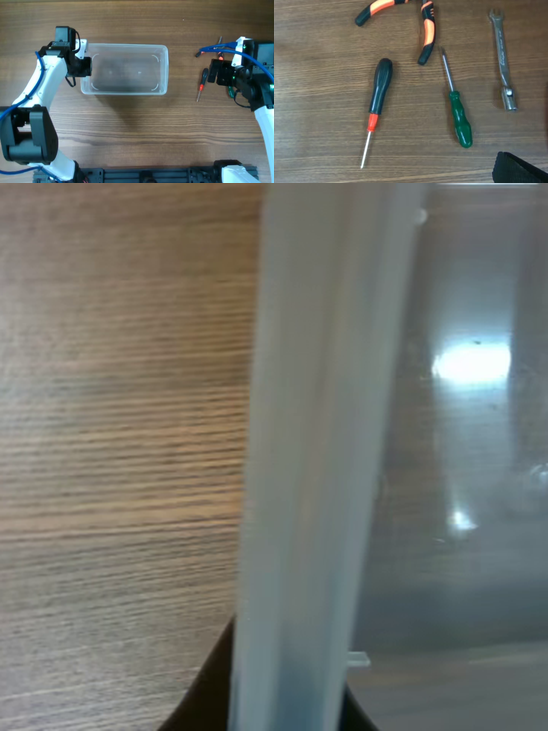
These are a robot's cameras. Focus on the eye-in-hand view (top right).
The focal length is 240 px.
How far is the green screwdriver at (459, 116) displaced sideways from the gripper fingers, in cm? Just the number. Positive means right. 10.2
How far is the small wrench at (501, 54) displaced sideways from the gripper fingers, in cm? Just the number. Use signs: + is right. 17.0
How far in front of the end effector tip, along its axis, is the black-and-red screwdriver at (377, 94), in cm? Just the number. 20.1
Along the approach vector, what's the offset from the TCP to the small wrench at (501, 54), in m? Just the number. 0.239
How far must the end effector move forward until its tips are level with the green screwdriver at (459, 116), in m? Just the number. 0.183
